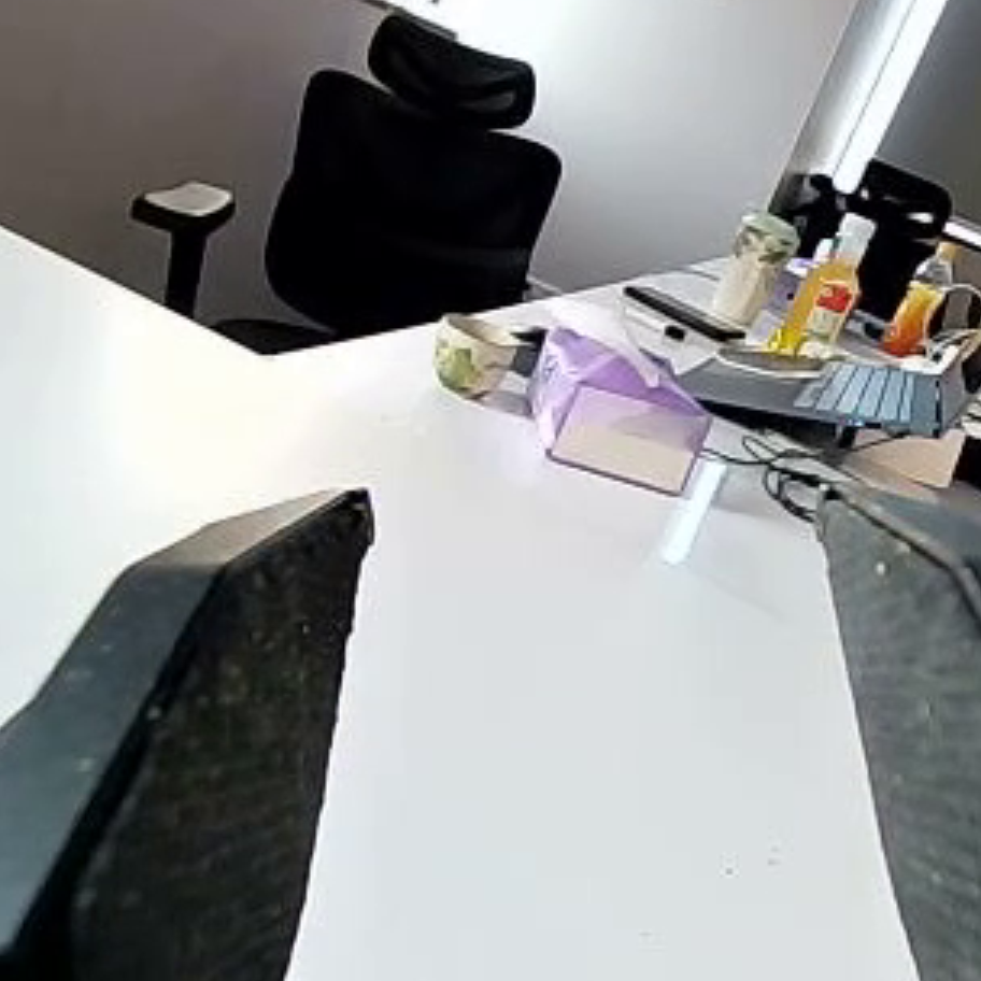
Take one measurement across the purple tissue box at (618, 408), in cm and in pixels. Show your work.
True size ≈ 7.3 cm
Edges: (596, 469), (637, 360)
Size in the image = √((637 - 596)² + (469 - 360)²) = 116 px
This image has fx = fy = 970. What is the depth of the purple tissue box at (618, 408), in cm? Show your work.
Depth = focal length · true size / size in the image = 970 · 7.3 / 116 = 61.0 cm
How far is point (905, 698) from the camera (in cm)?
7.8
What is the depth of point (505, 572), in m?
0.451
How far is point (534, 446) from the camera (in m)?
0.614
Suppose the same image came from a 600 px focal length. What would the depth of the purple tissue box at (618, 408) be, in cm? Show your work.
Depth = focal length · true size / size in the image = 600 · 7.3 / 116 = 37.8 cm
